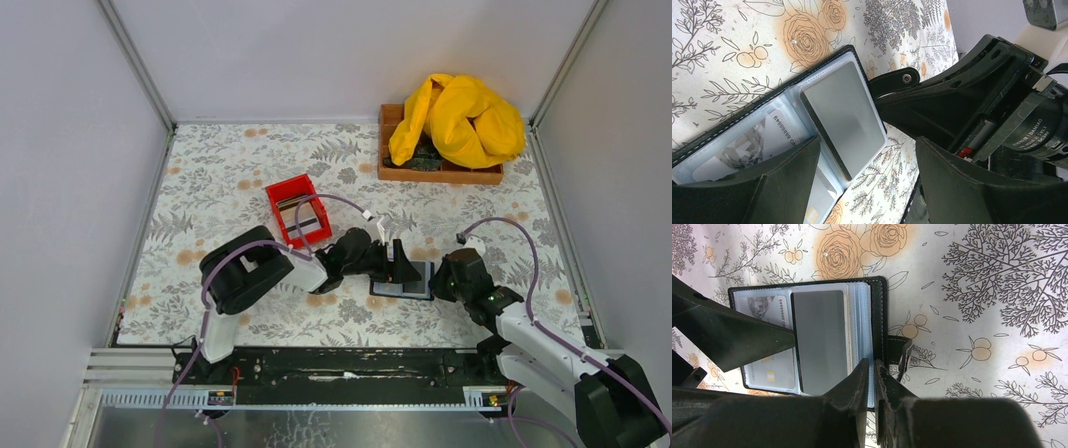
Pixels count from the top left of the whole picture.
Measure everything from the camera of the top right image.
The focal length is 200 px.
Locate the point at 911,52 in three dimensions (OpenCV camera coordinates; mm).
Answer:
(57, -88, 285)

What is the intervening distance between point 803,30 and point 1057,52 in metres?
0.172

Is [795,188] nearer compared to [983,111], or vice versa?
[795,188]

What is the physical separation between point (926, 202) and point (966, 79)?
92 mm

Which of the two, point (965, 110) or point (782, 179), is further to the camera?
point (965, 110)

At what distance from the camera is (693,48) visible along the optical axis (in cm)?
9.8

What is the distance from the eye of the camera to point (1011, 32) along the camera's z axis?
459 millimetres

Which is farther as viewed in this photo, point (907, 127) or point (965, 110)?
point (907, 127)

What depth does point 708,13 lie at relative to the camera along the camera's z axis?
10.3 cm

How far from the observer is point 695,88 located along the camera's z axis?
3.87 inches

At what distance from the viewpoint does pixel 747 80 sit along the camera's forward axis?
11.7 centimetres

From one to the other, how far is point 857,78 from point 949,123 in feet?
0.285

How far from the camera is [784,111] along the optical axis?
12.6cm

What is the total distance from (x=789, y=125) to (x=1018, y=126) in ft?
0.545

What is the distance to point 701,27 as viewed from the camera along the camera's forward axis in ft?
0.329

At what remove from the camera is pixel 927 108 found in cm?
17.3

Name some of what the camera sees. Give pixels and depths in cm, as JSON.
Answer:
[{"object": "snap strap", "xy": [907, 77], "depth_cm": 18.7}]

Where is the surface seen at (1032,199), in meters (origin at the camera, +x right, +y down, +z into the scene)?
(0.037, 0.019, 0.045)
